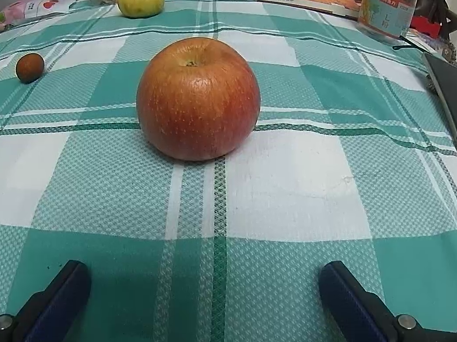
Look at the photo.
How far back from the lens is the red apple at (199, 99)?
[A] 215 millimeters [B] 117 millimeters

[B]

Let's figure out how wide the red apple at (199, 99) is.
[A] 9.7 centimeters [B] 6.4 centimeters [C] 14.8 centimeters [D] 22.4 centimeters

[B]

